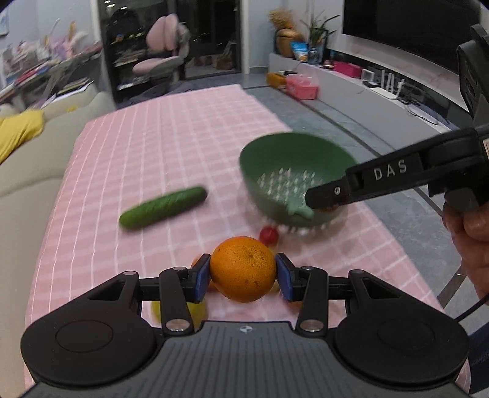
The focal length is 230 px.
Is the strip of image to the left of the cucumber narrower than the strip to its right?
A. no B. yes
B.
If a tool must reach the cucumber from the side not facing the small red fruit seen at (269, 234), is that right or left, from the camera's view?
A. right B. left
B.
With view-space z negative in front of the camera, would the small red fruit seen at (269, 234) or the orange seen at (243, 268) have a z of greater magnitude? Pick the orange seen at (243, 268) or the small red fruit seen at (269, 234).
A. the small red fruit B. the orange
A.
With only the camera's flash lighting them and equally reflective surfaces, which should I tell someone will look dimmer, the orange seen at (243, 268) or the small red fruit seen at (269, 234)?
A. the orange B. the small red fruit
B.
